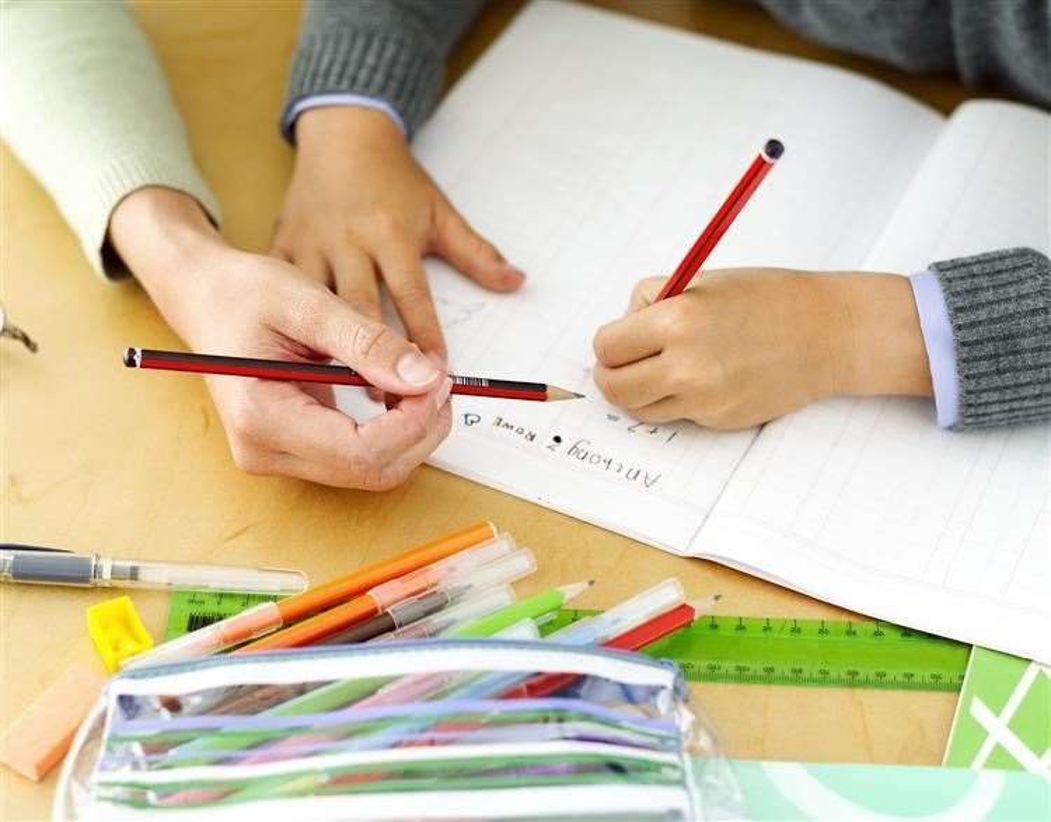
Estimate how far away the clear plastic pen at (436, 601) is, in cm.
66.6
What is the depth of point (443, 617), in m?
0.651
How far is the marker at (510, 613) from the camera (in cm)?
64.0
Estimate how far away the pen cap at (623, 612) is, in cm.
65.8
